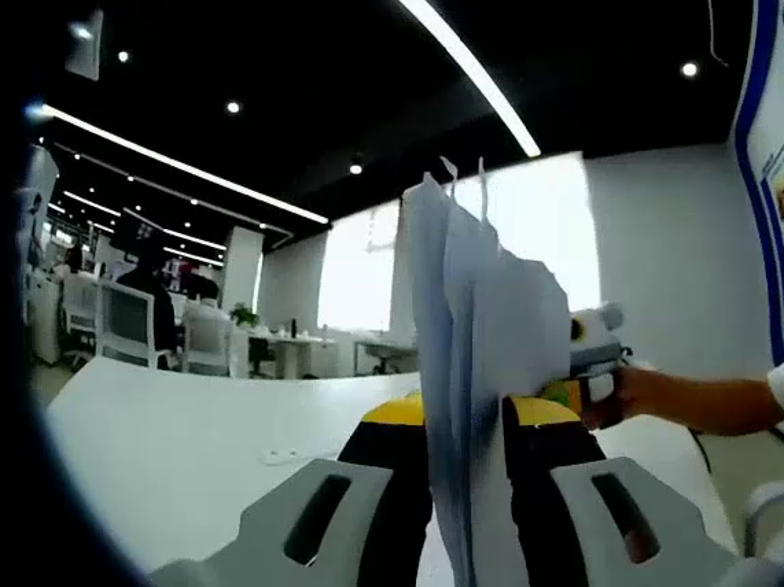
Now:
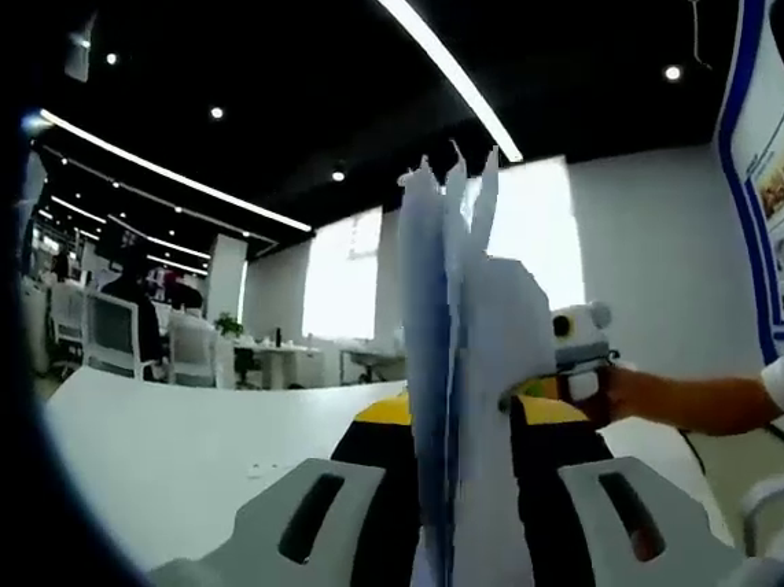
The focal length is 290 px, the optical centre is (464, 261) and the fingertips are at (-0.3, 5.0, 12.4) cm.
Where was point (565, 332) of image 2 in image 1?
[576, 335]
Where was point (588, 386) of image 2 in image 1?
[604, 387]
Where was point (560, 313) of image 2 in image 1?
[574, 316]
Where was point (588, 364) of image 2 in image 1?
[603, 365]
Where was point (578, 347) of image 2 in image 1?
[589, 350]
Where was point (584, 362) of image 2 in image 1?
[599, 364]
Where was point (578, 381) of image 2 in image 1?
[596, 383]
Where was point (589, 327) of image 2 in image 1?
[600, 329]
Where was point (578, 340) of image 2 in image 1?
[589, 343]
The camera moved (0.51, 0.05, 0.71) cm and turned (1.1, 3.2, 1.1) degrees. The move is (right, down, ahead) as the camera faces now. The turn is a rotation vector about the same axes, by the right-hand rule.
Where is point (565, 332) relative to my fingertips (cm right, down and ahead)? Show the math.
Match in image 1: (576, 335)
Lens distortion: small
Corrected for the turn = (576, 335) rotated by (-1.1, -3.2, -1.1) degrees = (560, 337)
Parallax in x = 560 - 565 = -5 px, too small to triangulate
Estimated depth ≈ 29.7 cm
Right of the camera ≈ 11.0 cm
Down from the camera ≈ 7.8 cm
Offset = (right, down, depth) - fingertips = (11.0, 7.8, 29.7) - (-0.3, 5.0, 12.4) = (11.3, 2.8, 17.3) cm
If I closed now, would that point be between the fingertips? no
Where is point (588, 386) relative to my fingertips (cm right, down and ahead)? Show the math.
Match in image 1: (604, 387)
Lens distortion: too large to triangulate
Estimated depth ≈ 21.4 cm
Right of the camera ≈ 10.5 cm
Down from the camera ≈ 10.6 cm
Offset = (right, down, depth) - fingertips = (10.5, 10.6, 21.4) - (-0.3, 5.0, 12.4) = (10.8, 5.6, 9.0) cm
If I closed now, would that point be between the fingertips? no
